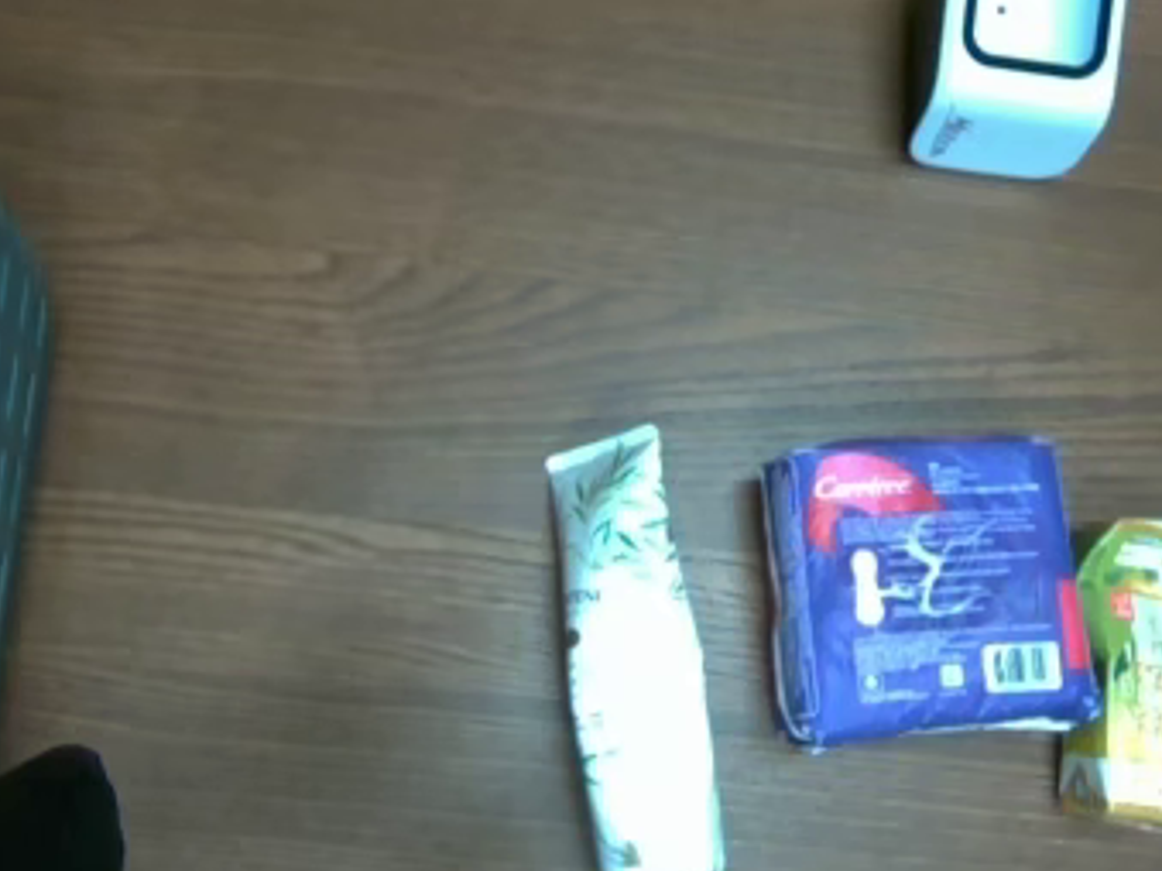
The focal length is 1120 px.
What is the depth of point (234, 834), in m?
0.452
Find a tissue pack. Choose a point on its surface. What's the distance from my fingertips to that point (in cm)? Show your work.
Where the fingertips would meet: at (675, 811), depth ≈ 9.5 cm
Tissue pack: at (934, 639), depth ≈ 45.7 cm
Forward = object depth - fingertip depth = 45.7 - 9.5 = 36.2 cm
Right of the fingertips ≈ 10.3 cm
Down from the fingertips ≈ 5.7 cm
Total distance = √(forward² + right² + down²) = √(36.2² + 10.3² + 5.7²) = 38.1 cm
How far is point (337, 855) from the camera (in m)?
0.457
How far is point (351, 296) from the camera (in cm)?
51.4
